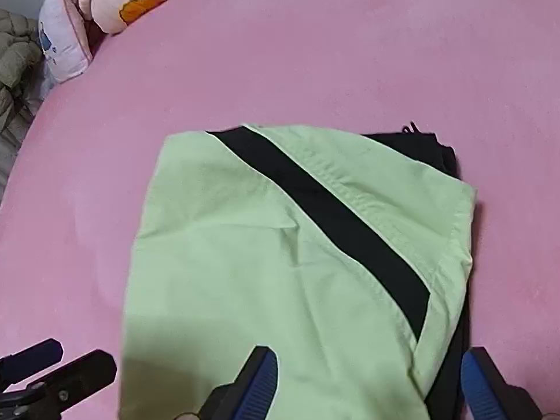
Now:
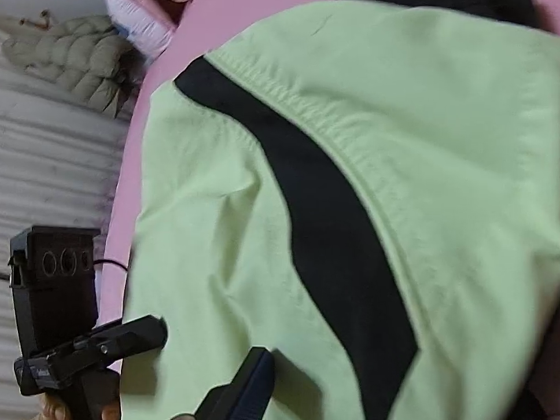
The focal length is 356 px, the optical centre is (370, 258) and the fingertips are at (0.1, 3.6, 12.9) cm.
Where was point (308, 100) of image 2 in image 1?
[348, 188]
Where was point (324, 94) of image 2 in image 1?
[360, 188]
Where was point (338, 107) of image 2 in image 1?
[366, 196]
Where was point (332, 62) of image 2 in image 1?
[373, 175]
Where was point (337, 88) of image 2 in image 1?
[373, 188]
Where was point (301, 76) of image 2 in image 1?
[350, 176]
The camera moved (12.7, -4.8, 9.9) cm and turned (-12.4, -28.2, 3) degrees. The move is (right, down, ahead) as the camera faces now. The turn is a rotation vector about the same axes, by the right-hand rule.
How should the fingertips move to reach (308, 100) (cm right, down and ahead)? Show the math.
In image 1: (348, 188)
Lens distortion: noticeable, but triangulation still works here
Without the rotation = (348, 188) rotated by (12.4, 28.2, -3) degrees = (533, 86)
Disparity in x = 533 - 308 = 225 px
Pixels from centre = 533 - 370 = 163 px
Depth = (focal length · move right - pixels from centre · move ahead) / disparity = (356 · 12.7 - 163 · 9.9) / 225 = (4521.2 - 1613.7) / 225 = 2907.5 / 225 = 12.9 cm
Right of the camera ≈ -2.5 cm
Down from the camera ≈ -6.2 cm
Offset = (right, down, depth) - fingertips = (-2.5, -6.2, 12.9) - (0.1, 3.6, 12.9) = (-2.6, -9.8, 0.0) cm
Would the fingertips close on that exact spot? no
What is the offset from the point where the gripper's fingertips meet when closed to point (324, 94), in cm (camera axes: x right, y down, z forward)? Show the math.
In image 1: (360, 188)
Lens distortion: noticeable, but triangulation still works here
Without the rotation = (360, 188) rotated by (12.4, 28.2, -3) degrees = (549, 83)
Disparity in x = 549 - 324 = 225 px
Pixels from centre = 549 - 370 = 179 px
Depth = (focal length · move right - pixels from centre · move ahead) / disparity = (356 · 12.7 - 179 · 9.9) / 225 = (4521.2 - 1772.1) / 225 = 2749.1 / 225 = 12.2 cm
Right of the camera ≈ -1.7 cm
Down from the camera ≈ -6.2 cm
Offset = (right, down, depth) - fingertips = (-1.7, -6.2, 12.2) - (0.1, 3.6, 12.9) = (-1.8, -9.8, -0.7) cm
Would the fingertips close on that exact spot? no
